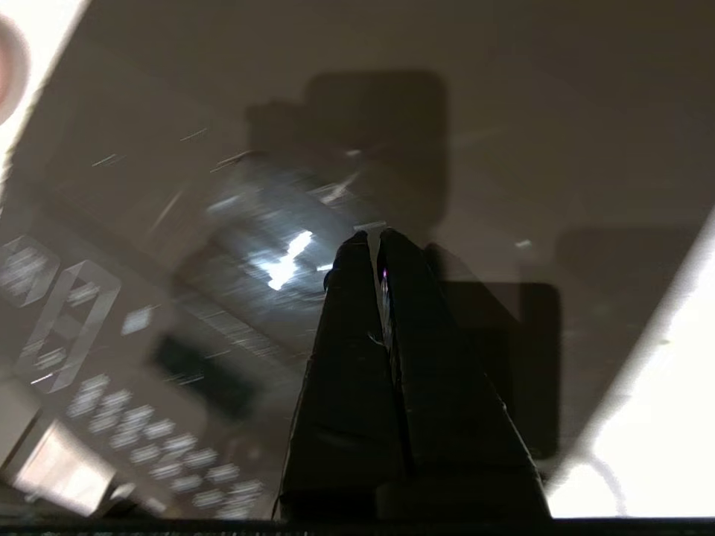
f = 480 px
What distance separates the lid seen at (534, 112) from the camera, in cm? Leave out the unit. 15
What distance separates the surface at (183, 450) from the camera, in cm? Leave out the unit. 16
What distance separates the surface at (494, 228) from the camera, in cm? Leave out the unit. 15
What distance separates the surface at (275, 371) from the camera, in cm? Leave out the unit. 16
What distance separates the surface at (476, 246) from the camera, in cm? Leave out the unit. 15
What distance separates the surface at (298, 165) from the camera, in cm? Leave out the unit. 16
